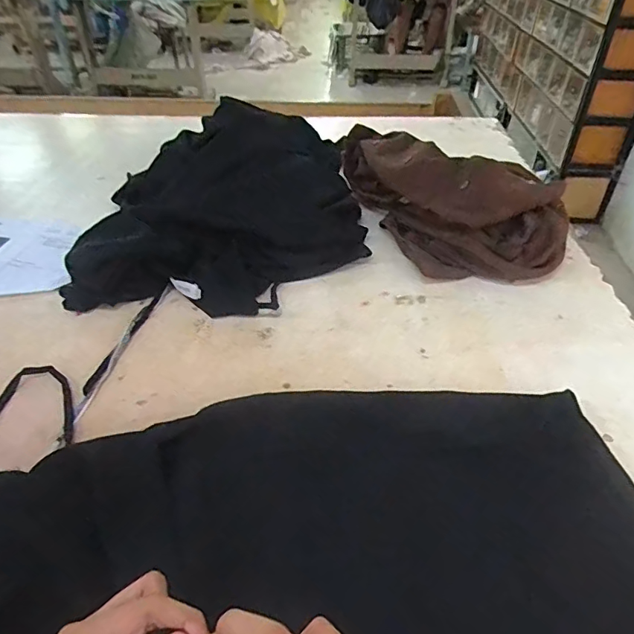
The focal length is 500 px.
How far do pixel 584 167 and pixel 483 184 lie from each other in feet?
5.55

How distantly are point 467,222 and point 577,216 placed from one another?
1.74 meters

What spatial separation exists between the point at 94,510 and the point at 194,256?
36.8 cm

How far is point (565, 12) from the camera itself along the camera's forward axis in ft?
6.85

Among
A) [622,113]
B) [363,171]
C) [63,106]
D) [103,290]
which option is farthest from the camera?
[622,113]

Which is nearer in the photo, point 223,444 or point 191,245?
point 223,444

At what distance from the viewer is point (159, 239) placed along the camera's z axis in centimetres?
67.6

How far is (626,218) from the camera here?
199.0 cm

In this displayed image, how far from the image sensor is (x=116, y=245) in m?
0.67

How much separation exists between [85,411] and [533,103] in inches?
98.06

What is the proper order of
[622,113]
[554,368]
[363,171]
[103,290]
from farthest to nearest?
[622,113] → [363,171] → [103,290] → [554,368]

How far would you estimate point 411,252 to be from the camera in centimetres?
72.2

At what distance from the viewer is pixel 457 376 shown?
1.790 ft

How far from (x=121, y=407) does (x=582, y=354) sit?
51.7 cm

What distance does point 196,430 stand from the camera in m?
0.47

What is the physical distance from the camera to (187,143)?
826mm

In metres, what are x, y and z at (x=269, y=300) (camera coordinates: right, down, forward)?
(-0.062, -0.022, 0.641)

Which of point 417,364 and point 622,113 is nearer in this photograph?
point 417,364

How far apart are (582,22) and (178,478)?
236.1cm

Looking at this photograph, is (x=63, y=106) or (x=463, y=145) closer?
(x=463, y=145)

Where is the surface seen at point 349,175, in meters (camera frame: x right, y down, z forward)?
(0.056, -0.242, 0.858)

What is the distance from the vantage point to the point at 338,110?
1.42 meters

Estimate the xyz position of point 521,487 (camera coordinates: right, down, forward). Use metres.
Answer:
(0.175, 0.146, 0.428)
